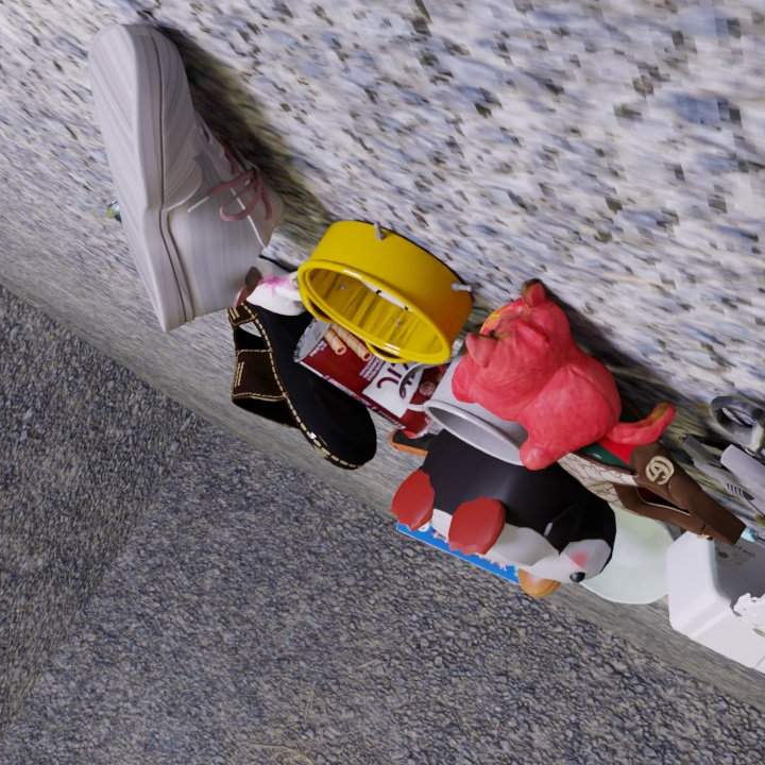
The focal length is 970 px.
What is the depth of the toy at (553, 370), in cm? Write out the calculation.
Edge pixels: (496, 309), (642, 445)
Real size across the line of sight ≈ 11.7 cm
Apparent size = √((642 - 496)² + (445 - 309)²) = 200 px
Distance = focal length · real size / apparent size = 970 · 11.7 / 200 = 56.7 cm
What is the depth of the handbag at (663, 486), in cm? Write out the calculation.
Edge pixels: (557, 460), (742, 534)
Real size across the line of sight ≈ 13.6 cm
Apparent size = √((742 - 557)² + (534 - 460)²) = 199 px
Distance = focal length · real size / apparent size = 970 · 13.6 / 199 = 66.3 cm
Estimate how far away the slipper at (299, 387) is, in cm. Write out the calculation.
Edge pixels: (243, 302), (345, 468)
Real size across the line of sight ≈ 17.4 cm
Apparent size = √((345 - 243)² + (468 - 302)²) = 195 px
Distance = focal length · real size / apparent size = 970 · 17.4 / 195 = 86.6 cm
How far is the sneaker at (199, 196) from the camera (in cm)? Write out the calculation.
Edge pixels: (117, 23), (230, 306)
Real size across the line of sight ≈ 18.4 cm
Apparent size = √((230 - 117)² + (306 - 23)²) = 305 px
Distance = focal length · real size / apparent size = 970 · 18.4 / 305 = 58.5 cm
